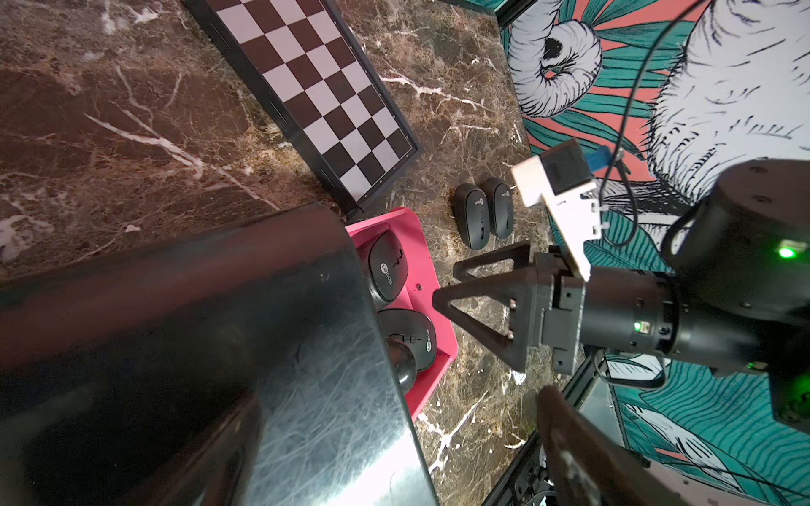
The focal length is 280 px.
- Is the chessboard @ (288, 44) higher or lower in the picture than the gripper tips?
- The chessboard @ (288, 44) is higher in the picture.
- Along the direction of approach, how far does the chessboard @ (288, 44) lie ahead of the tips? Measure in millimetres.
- The chessboard @ (288, 44): 269 mm.
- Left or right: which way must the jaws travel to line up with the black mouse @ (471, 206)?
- Looks like right.
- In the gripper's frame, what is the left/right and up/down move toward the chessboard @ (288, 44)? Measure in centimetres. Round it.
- Move the gripper 11 cm left and 13 cm up.
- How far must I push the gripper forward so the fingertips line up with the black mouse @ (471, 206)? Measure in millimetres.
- Something like 338 mm.
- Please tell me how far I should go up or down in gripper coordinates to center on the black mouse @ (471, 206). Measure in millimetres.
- It's 53 mm down in the gripper's frame.
